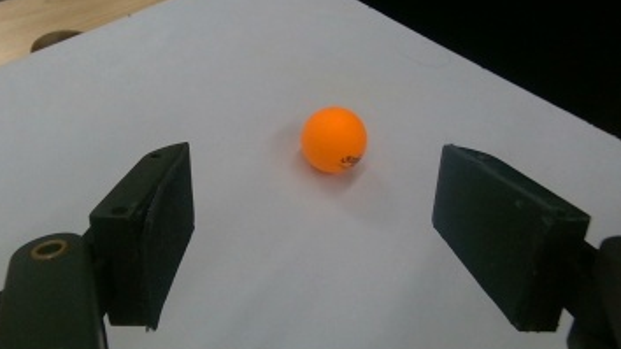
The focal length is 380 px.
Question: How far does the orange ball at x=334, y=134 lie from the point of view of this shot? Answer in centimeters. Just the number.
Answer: 22.1

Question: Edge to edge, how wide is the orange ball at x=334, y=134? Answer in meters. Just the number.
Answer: 0.038

